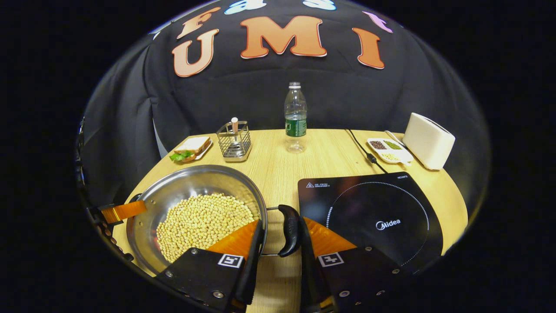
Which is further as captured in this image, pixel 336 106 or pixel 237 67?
pixel 336 106

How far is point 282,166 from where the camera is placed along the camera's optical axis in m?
0.375

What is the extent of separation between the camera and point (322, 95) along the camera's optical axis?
0.535m

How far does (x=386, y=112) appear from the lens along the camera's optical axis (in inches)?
21.07

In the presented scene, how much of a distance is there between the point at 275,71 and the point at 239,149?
0.411 metres

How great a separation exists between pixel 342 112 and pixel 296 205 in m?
0.550

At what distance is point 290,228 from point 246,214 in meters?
0.111

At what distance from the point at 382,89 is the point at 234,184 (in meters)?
0.788

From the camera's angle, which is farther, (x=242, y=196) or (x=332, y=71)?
(x=332, y=71)

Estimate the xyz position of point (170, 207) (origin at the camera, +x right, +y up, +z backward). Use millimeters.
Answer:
(-227, -114, -207)

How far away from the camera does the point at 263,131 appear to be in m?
0.585

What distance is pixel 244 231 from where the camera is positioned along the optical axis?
0.378 ft

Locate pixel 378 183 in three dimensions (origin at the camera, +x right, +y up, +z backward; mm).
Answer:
(196, -53, -216)

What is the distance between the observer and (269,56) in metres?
0.423

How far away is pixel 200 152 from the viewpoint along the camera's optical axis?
0.427 metres

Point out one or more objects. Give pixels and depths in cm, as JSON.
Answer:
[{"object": "induction cooktop", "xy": [369, 208], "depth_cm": 17.3}]

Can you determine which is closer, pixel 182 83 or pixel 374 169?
pixel 374 169

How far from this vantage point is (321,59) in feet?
1.367
